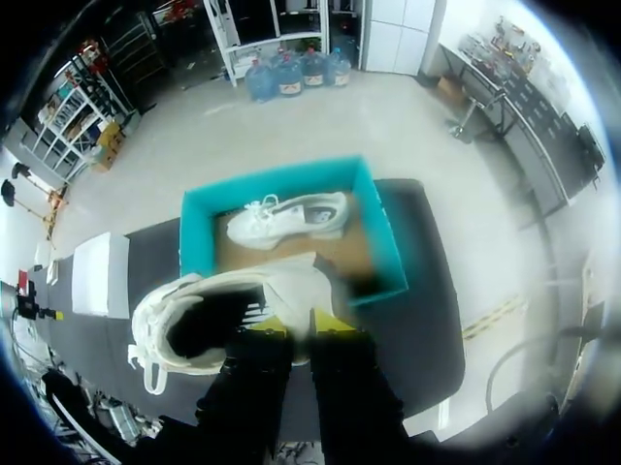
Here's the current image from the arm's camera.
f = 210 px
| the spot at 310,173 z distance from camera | 42.8 cm |
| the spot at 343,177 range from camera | 45.8 cm |
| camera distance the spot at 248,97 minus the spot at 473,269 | 76.0 cm |
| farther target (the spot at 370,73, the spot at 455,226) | the spot at 370,73 |
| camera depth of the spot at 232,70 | 177.7 cm |
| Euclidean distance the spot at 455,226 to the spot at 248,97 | 233.8 cm |
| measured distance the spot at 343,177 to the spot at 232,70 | 248.2 cm |
